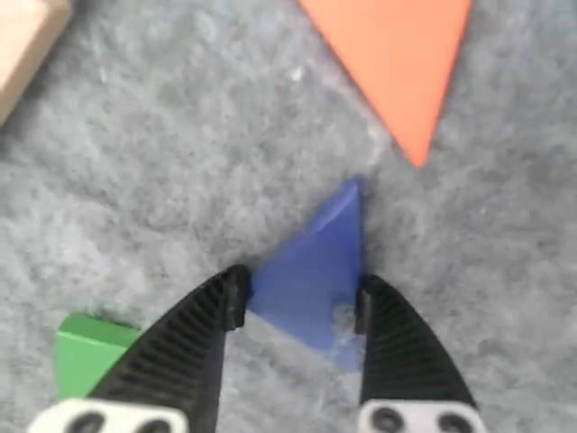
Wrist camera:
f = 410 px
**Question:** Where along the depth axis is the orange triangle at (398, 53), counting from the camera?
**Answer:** around 92 mm

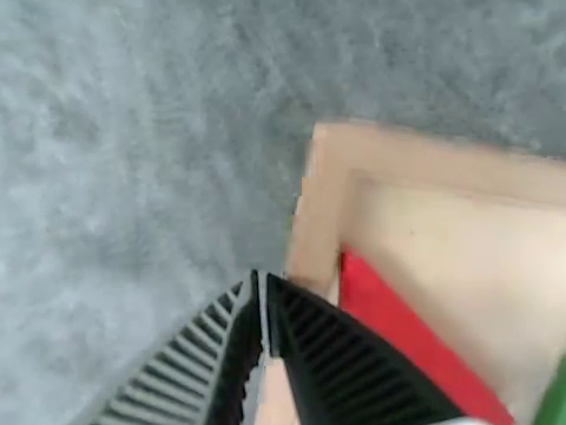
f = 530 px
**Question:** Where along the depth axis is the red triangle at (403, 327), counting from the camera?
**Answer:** around 123 mm

